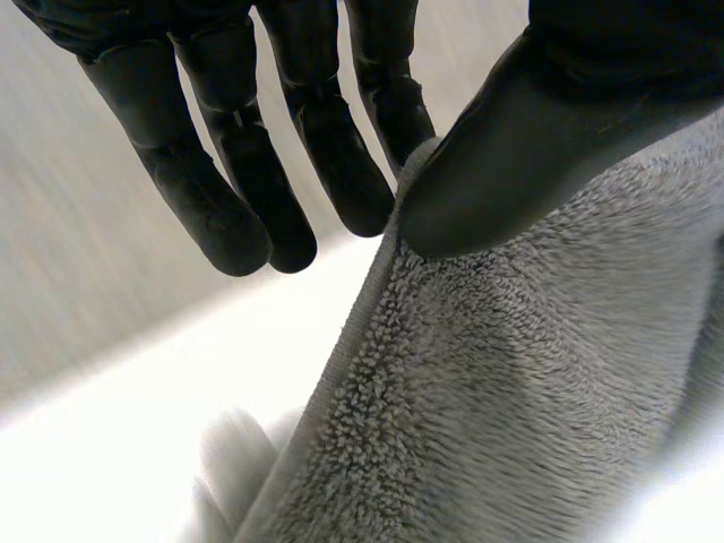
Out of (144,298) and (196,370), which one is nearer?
(196,370)

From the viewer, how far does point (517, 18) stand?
0.761m

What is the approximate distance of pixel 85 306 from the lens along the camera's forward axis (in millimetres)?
559

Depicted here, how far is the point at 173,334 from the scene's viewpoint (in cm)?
59.4

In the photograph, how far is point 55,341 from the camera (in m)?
0.552

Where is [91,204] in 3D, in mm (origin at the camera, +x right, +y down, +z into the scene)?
(-334, -88, 542)

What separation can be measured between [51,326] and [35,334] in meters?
0.019

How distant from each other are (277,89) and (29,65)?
0.282 m

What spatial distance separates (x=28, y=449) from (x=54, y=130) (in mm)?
352

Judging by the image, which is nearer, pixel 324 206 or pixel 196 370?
pixel 196 370

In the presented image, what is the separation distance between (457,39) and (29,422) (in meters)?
0.797

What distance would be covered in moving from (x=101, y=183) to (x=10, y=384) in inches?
10.62

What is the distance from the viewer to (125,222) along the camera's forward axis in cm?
56.1

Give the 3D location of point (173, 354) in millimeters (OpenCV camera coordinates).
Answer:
(-228, 96, 534)

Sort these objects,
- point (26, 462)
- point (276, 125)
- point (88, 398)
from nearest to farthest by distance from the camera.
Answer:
point (26, 462)
point (88, 398)
point (276, 125)

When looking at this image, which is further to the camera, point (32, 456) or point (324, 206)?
point (324, 206)

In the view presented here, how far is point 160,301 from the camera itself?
59.7 centimetres

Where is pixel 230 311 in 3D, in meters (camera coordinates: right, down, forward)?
(-0.179, 0.049, 0.600)

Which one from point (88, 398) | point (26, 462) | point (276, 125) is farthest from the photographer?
point (276, 125)

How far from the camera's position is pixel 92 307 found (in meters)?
0.563

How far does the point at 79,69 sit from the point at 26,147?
0.358 feet

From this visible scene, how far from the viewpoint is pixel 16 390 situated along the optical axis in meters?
0.544

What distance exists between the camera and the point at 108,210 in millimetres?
551
